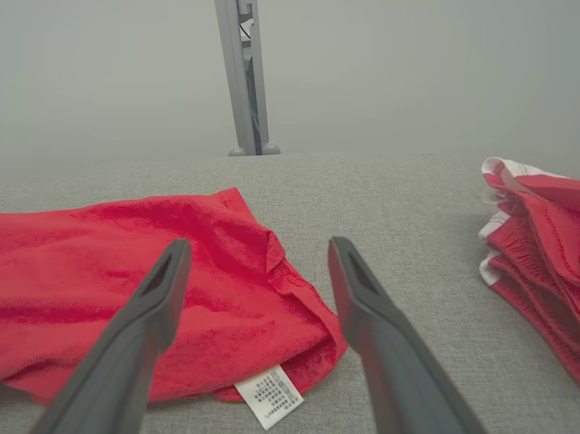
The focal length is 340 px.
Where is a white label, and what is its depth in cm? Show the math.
Pixel: (269, 392)
Endpoints: (257, 375), (285, 415)
Span in the image = √((285 − 257)² + (415 − 375)²) = 49 px
Actual span ≈ 2.6 cm
Distance = focal length × actual span / span in the image = 340 × 2.6 / 49 = 18.0 cm
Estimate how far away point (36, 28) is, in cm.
62.9
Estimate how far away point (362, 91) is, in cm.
65.4
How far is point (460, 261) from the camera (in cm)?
24.9
